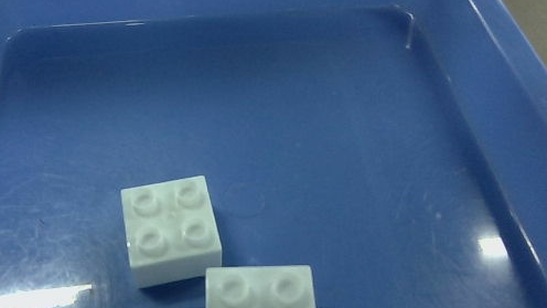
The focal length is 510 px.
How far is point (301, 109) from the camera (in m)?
0.242
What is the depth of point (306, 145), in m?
0.230
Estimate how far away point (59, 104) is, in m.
0.242
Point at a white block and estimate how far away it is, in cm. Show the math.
Pixel: (170, 222)
Opposite edges: (162, 182), (179, 280)
Span in pixels = sqrt((179 - 162)^2 + (280 - 182)^2) = 99 px
Real span: about 3.7 cm
Distance from the camera = focal length * real span / span in pixels = 510 * 3.7 / 99 = 19.1 cm
